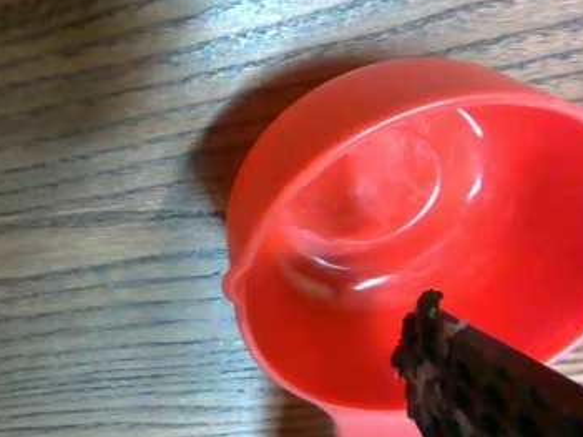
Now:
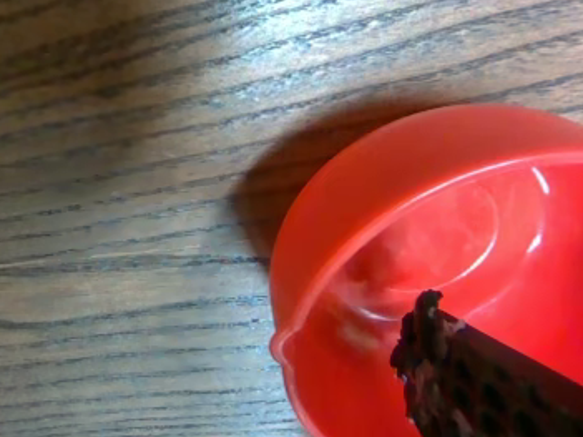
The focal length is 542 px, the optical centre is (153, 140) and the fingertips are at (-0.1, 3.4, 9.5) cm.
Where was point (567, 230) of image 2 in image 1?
[501, 177]
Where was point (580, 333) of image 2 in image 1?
[513, 277]
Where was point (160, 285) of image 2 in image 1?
[125, 240]
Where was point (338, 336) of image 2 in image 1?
[289, 281]
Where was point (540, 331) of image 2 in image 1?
[479, 277]
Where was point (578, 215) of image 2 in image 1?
[510, 162]
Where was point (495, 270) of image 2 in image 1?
[437, 219]
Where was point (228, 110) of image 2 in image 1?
[186, 68]
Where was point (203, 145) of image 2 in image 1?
[163, 103]
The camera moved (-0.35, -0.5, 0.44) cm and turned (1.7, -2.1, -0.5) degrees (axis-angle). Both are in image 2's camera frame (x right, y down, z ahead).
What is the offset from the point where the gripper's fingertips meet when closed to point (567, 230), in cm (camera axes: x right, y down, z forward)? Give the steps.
Match in image 1: (501, 177)
Lens distortion: small
Without the rotation = (501, 177) rotated by (-1.7, 2.1, 0.5) degrees = (530, 198)
Parallax in x = 530 - 567 = -37 px
Pixels from centre = 530 - 153 = 377 px
Depth = (focal length * move right - pixels from centre * move ahead) / parallax = (542 * (-0.35) - 377 * 0.44) / (-37) = (-189.7 - 165.88) / (-37) = -355.58 / (-37) = 9.6 cm
Right of the camera ~ 7.5 cm
Down from the camera ~ 1.6 cm
From the fingertips = (right, down, depth) - fingertips = (7.5, 1.6, 9.6) - (-0.1, 3.4, 9.5) = (7.6, -1.8, 0.1) cm
Between the fingers? no
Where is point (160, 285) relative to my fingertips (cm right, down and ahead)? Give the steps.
Match in image 1: (125, 240)
Lens distortion: small
Without the rotation = (125, 240) rotated by (-1.7, 2.1, 0.5) degrees = (144, 256)
Parallax in y = 256 - 285 = -29 px
Pixels from centre = 256 - 140 = 116 px
Depth = (focal length * move down - pixels from centre * move ahead) / parallax = (542 * (-0.5) - 116 * 0.44) / (-29) = (-271 - 51.04) / (-29) = -322.04 / (-29) = 11.1 cm
Right of the camera = (x - centre x) * depth / focal length = (160 - 153) * 11.1 / 542 = 0.1 cm
Down from the camera = (y - centre y) * depth / focal length = (285 - 140) * 11.1 / 542 = 3.0 cm
From the fingertips = (right, down, depth) - fingertips = (0.1, 3.0, 11.1) - (-0.1, 3.4, 9.5) = (0.2, -0.4, 1.6) cm
Between the fingers? no
